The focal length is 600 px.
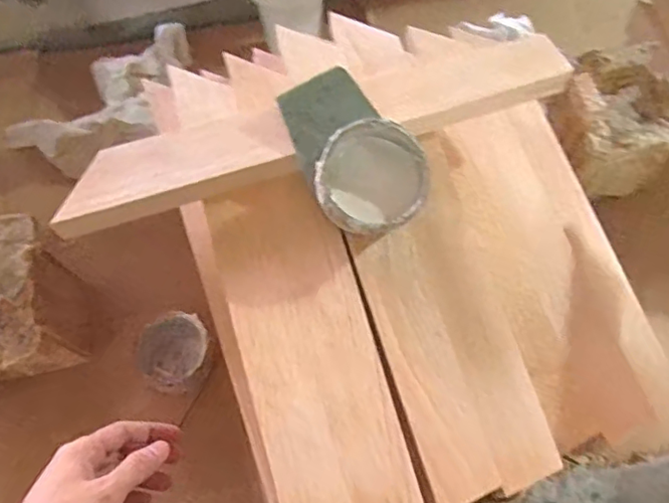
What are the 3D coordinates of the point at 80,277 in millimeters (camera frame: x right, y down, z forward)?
(-293, 30, 688)

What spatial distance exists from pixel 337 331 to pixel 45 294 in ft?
1.27

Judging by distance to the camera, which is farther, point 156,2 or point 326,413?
point 156,2

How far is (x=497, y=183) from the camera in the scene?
1.811ft

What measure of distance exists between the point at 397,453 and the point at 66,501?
0.718ft

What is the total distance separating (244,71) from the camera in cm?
54.0

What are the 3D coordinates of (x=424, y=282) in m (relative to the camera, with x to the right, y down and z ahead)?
(0.071, 0.024, 0.469)

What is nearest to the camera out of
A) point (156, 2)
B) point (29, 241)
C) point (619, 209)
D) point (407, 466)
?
point (407, 466)

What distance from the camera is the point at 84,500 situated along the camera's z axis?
38.3cm

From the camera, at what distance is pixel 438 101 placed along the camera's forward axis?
19.15 inches

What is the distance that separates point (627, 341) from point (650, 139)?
0.24 metres

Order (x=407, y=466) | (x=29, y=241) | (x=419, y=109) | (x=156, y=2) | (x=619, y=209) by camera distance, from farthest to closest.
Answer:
(x=156, y=2)
(x=619, y=209)
(x=29, y=241)
(x=419, y=109)
(x=407, y=466)

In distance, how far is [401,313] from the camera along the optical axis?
459 mm

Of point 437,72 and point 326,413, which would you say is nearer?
point 326,413

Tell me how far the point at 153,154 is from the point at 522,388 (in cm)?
33.7

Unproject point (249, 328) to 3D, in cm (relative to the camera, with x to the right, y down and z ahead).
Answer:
(-6.4, 5.8, 45.0)

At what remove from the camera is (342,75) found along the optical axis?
48.2cm

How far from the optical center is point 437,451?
422mm

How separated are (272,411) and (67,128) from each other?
47.2 cm

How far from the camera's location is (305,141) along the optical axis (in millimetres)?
473

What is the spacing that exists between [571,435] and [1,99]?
0.77 meters

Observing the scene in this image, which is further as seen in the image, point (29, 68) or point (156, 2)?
point (156, 2)

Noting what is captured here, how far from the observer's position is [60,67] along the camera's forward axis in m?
0.81
